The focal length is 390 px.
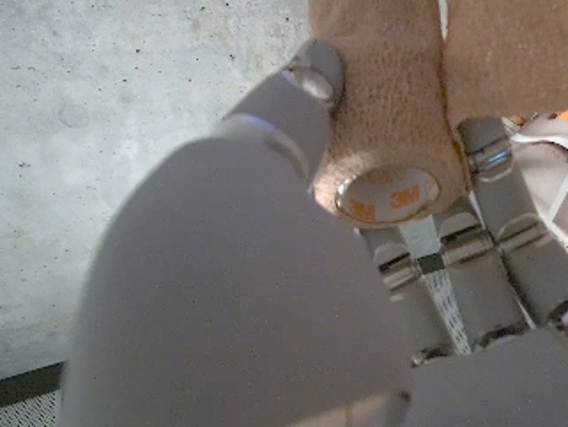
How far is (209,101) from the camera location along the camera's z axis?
922mm

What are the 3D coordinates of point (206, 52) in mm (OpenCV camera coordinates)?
(-137, -283, 853)

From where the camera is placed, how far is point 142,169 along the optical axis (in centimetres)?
98.5

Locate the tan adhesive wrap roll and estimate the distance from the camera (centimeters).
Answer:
(383, 101), 11.5 centimeters

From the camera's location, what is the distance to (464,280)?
0.371 ft

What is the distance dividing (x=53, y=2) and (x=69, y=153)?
0.264m

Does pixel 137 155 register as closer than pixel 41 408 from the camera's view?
Yes

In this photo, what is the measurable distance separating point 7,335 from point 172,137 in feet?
2.288

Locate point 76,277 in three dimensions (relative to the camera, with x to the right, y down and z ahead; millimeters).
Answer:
(-506, 158, 1140)

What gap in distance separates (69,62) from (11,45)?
0.244 feet

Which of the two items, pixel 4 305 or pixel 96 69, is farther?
pixel 4 305

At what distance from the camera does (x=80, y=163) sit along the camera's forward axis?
3.076 ft

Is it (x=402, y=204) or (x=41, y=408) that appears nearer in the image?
(x=402, y=204)

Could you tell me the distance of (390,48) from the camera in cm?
12.2

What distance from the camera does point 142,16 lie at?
789 millimetres

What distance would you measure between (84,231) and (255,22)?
23.52 inches

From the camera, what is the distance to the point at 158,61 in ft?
2.764

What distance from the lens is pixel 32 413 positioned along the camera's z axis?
1261mm
